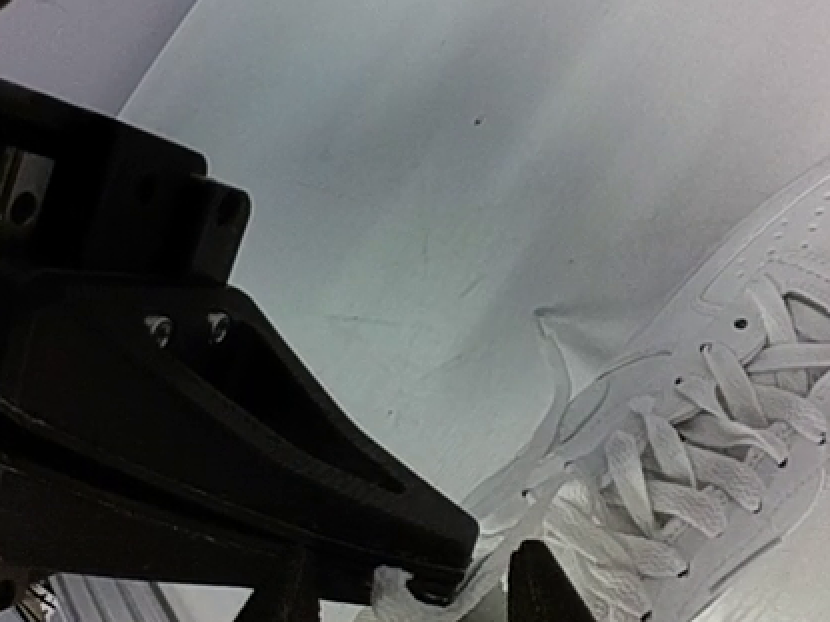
fingers to the shoe at [819, 325] how far
Measure in mm. Reply in plain English.
Straight-line range from the fingertips to the shoe at [819, 325]: 137 mm.
